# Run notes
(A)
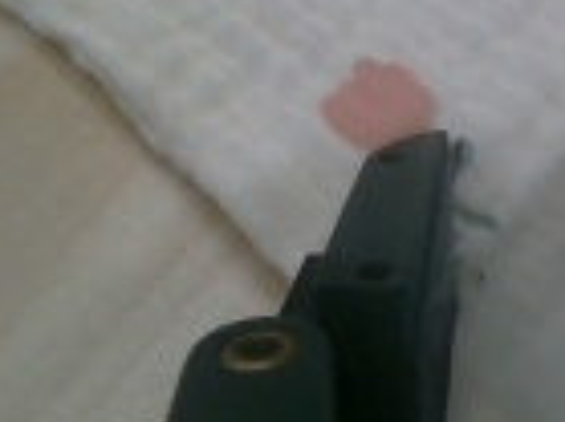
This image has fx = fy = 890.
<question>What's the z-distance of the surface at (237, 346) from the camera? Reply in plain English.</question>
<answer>Around 73 millimeters.</answer>
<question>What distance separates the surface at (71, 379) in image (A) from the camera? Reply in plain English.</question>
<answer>Roughly 110 millimeters from the viewpoint.</answer>
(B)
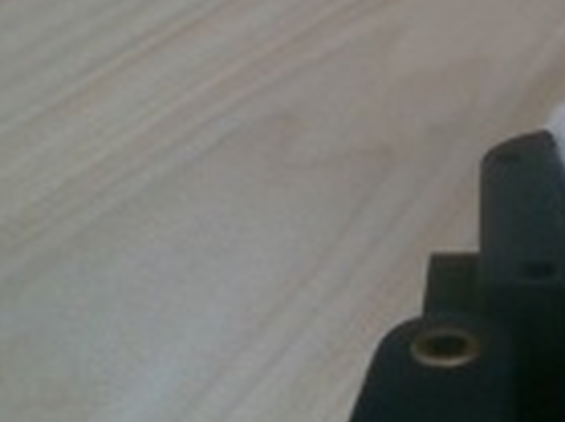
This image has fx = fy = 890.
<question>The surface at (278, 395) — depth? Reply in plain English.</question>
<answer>Looks like 174 millimeters.</answer>
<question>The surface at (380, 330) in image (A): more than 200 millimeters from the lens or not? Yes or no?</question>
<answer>No</answer>
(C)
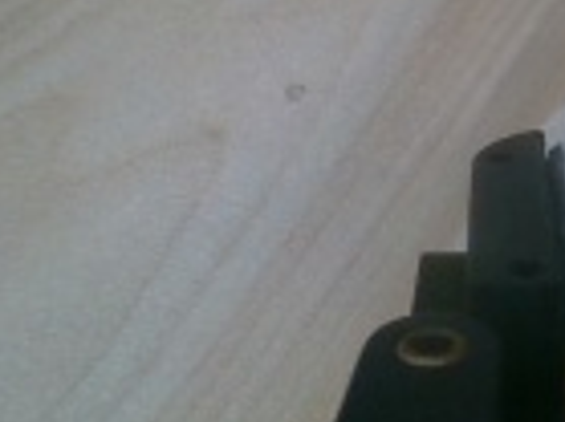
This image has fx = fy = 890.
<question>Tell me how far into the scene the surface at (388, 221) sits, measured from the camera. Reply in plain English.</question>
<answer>About 142 millimeters.</answer>
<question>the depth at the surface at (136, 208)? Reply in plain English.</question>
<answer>About 140 millimeters from the camera.</answer>
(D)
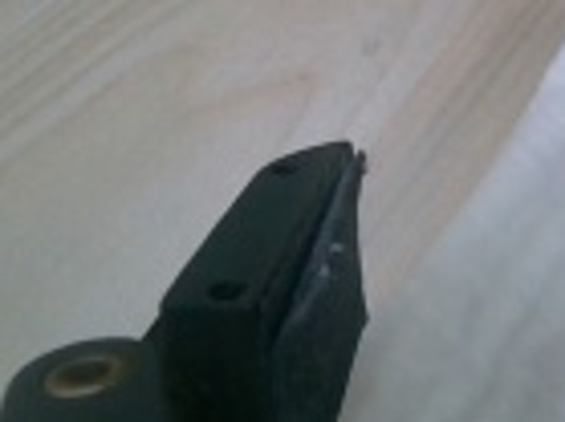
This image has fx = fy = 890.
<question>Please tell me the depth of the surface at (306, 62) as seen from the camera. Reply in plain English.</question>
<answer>The surface at (306, 62) sits about 176 millimeters away.</answer>
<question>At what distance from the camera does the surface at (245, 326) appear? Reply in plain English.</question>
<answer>Roughly 71 millimeters.</answer>
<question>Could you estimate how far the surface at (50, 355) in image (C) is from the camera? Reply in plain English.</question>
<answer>133 millimeters from the camera.</answer>
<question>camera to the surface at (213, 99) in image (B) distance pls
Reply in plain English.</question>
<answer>The surface at (213, 99) in image (B) sits about 203 millimeters away.</answer>
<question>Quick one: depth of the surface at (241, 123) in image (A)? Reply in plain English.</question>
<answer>Estimated at 122 millimeters.</answer>
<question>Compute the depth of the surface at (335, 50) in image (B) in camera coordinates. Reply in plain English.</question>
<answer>It's 215 millimeters away.</answer>
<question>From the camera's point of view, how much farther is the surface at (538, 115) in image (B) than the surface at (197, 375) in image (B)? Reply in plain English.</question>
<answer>The surface at (538, 115) in image (B) sits 43 millimeters further back.</answer>
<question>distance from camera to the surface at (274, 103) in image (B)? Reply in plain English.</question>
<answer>Somewhere near 205 millimeters.</answer>
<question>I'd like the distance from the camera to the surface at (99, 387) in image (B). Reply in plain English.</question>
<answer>That's 171 millimeters.</answer>
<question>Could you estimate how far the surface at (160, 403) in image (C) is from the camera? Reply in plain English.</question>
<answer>That's 131 millimeters.</answer>
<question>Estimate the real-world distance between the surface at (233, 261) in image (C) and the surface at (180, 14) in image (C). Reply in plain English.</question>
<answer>About 43 millimeters apart.</answer>
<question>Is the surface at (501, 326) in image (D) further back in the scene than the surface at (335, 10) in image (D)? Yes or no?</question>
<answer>No</answer>
